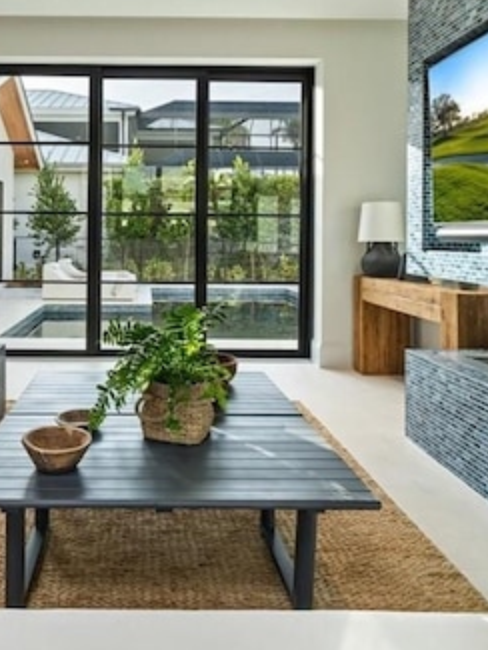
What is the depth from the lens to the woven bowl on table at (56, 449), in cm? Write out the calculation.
Edges: (20, 441), (92, 441)
Physical span across the view ≈ 22.0 cm
Span in the image = 92 - 20 = 72 px
Focal length ≈ 640 px
Distance = focal length · physical span / span in the image = 640 · 22.0 / 72 = 195.6 cm
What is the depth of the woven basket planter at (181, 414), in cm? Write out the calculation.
Edges: (137, 414), (216, 414)
Physical span across the view ≈ 26.5 cm
Span in the image = 216 - 137 = 79 px
Distance = focal length · physical span / span in the image = 640 · 26.5 / 79 = 214.7 cm
